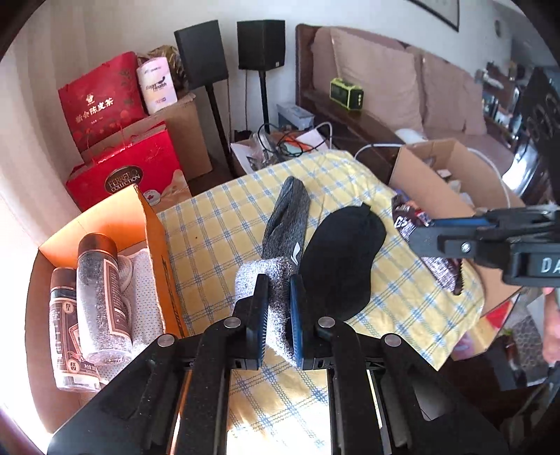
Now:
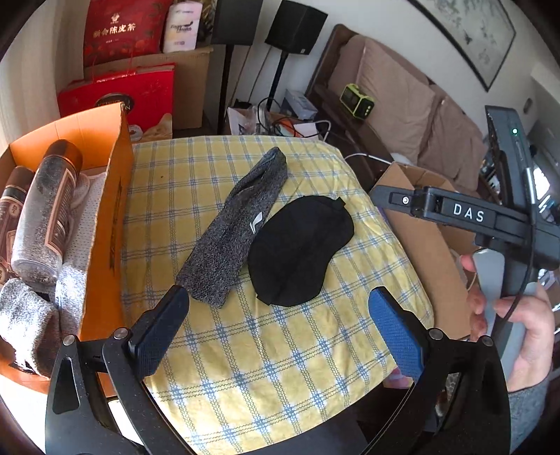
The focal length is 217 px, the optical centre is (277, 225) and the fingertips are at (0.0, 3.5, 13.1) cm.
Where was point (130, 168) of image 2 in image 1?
[164, 238]
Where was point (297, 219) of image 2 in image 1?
[331, 238]
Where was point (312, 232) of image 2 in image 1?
[348, 246]
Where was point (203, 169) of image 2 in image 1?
[231, 218]
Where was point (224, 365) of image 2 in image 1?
[302, 387]
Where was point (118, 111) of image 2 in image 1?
[134, 193]
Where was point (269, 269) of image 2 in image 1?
[319, 294]
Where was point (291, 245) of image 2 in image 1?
[333, 265]
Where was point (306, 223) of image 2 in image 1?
[340, 239]
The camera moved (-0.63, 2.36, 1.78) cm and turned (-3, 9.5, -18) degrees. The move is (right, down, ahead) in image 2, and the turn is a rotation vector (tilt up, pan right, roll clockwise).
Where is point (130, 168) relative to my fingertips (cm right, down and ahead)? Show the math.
In image 1: (164, 238)
Lens distortion: too large to triangulate
Depth by eye: about 23.0 cm
Right of the camera: about -19.4 cm
Down from the camera: about -7.5 cm
Offset = (right, down, depth) - fingertips = (-19.4, -7.5, 23.0) - (0.0, 3.5, 13.1) = (-19.4, -11.0, 9.9) cm
If I closed now, would that point be between the fingertips? no
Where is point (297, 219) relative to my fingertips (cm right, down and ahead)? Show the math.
In image 1: (331, 238)
Lens distortion: small
Without the rotation = (331, 238) rotated by (3, -9.5, 18) degrees = (290, 237)
Shift in y = 237 - 219 = 18 px
Pixels from centre = 237 - 225 = 12 px
Depth = (focal length * move down - pixels from centre * move ahead) / shift = (217 * 2.36 - 12 * 1.78) / 18 = (512.12 - 21.36) / 18 = 490.76 / 18 = 27.3 cm
Right of the camera = (x - centre x) * depth / focal length = (297 - 277) * 27.3 / 217 = 2.5 cm
Down from the camera = (y - centre y) * depth / focal length = (219 - 225) * 27.3 / 217 = -0.8 cm
Offset = (right, down, depth) - fingertips = (2.5, -0.8, 27.3) - (0.0, 3.5, 13.1) = (2.5, -4.3, 14.2) cm
If I closed now, would that point be between the fingertips? no
